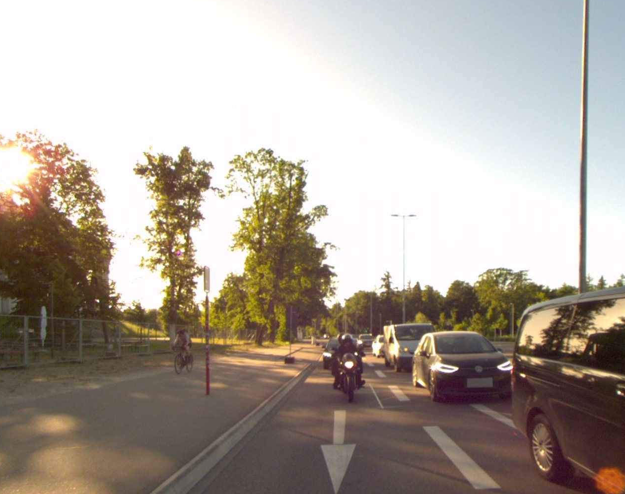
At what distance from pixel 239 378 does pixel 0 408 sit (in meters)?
7.53

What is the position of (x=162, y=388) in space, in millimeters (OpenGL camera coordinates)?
(-4251, -4021, -12647)

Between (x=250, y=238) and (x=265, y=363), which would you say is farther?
(x=250, y=238)

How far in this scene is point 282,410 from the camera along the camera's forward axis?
33.0 ft

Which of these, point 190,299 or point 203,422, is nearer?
point 203,422

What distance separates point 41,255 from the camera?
42092 millimetres

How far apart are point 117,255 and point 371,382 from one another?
40.3 m

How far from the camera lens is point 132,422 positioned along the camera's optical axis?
779 centimetres

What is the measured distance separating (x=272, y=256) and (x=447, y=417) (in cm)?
4279

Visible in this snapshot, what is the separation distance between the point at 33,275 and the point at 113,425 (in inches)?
1413

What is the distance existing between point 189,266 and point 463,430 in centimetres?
3815

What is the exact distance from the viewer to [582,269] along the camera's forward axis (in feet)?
33.7

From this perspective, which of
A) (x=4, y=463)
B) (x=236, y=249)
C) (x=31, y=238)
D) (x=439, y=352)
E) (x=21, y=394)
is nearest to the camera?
(x=4, y=463)

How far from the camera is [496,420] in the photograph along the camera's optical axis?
7563mm

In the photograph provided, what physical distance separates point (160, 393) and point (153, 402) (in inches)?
61.6

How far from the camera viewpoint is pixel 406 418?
8.12 meters

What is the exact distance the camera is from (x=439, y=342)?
10701 mm

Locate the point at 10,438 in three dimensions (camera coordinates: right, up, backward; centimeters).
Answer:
(-452, -286, -669)

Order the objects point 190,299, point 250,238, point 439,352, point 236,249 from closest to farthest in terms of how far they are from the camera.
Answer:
1. point 439,352
2. point 190,299
3. point 250,238
4. point 236,249

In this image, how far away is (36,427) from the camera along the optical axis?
7.42 meters

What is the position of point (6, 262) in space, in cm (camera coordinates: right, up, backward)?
(-2246, -142, -3572)

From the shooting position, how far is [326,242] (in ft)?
160
